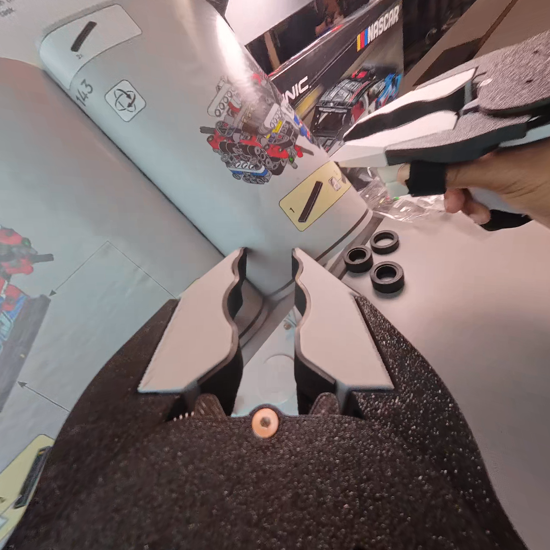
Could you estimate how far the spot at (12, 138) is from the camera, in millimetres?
roughly 113 mm

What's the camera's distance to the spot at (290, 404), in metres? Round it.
roughly 0.28 m

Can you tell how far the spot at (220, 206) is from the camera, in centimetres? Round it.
roughly 15 cm

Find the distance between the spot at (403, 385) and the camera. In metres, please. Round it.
roughly 0.06 m

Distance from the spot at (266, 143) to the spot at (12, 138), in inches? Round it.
roughly 5 in

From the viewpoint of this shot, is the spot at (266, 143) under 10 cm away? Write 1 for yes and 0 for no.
0

